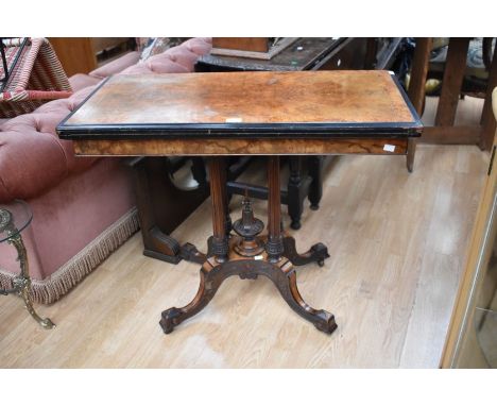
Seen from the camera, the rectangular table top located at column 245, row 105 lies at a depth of 1.96 m.
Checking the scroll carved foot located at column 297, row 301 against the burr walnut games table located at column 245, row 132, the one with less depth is the burr walnut games table.
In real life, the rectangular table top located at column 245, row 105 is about 0.90 m long.
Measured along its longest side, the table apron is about 0.82 m.
